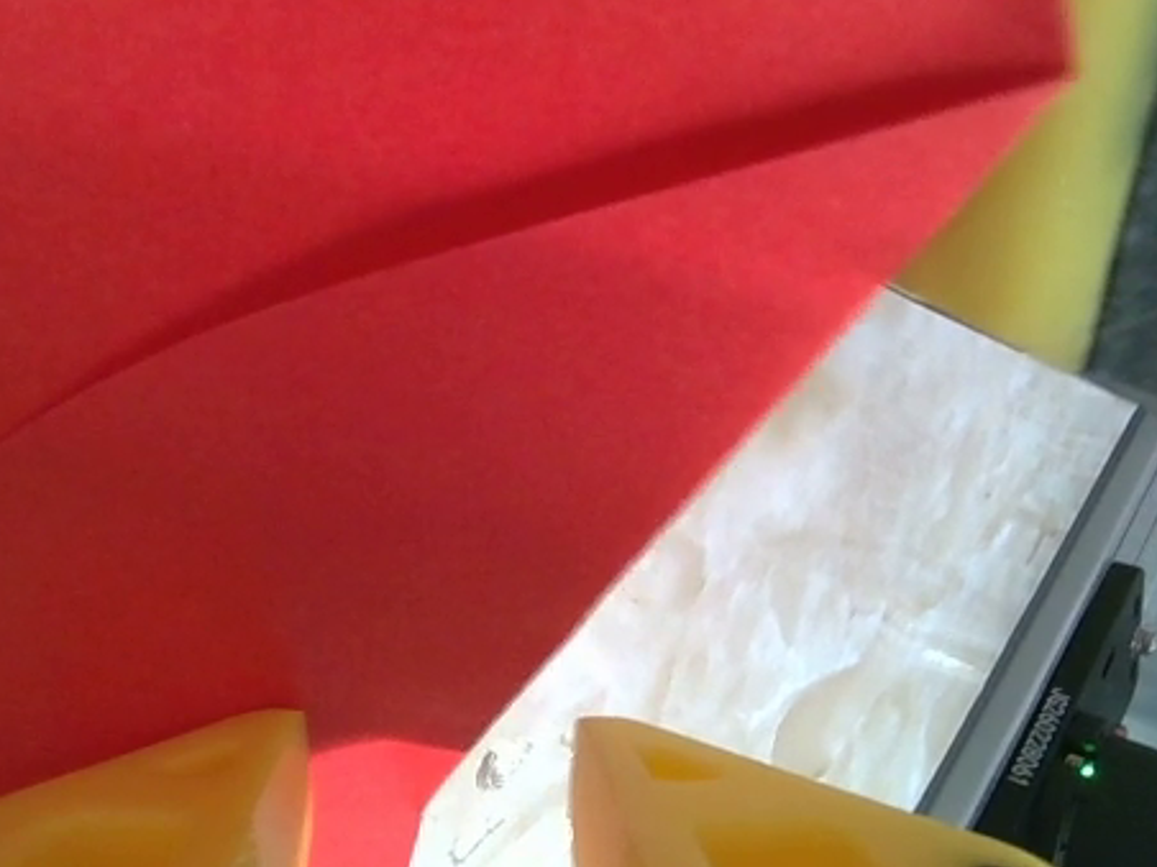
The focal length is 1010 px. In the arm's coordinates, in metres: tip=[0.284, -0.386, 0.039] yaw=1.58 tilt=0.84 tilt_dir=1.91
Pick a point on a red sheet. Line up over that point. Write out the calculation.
Red sheet: pixel (231, 221)
Going straight down, the gripper lands at: (441, 761)
Offset right in the picture ≈ -0.021 m
Offset up in the picture ≈ 0.050 m
Picture right, in the arm's axes = (cos(yaw), sin(yaw)) = (cos(1.58), sin(1.58)) = (-0.009, 1.000)
Picture up, in the arm's axes = (-sin(yaw), cos(yaw)) = (-1.000, -0.009)
Move = offset right × picture right + offset up × picture up = -0.021 × (-0.009, 1.000) + 0.050 × (-1.000, -0.009) = (-0.050, -0.021) m
Target = tip + move = (0.284, -0.386) + (-0.050, -0.021) = (0.234, -0.407) m
Distance to move = √((-0.050)² + (-0.021)²) = 0.054 m
Lined up before moving (within 0.02 m)? 0.054 ≥ 0.02, so no
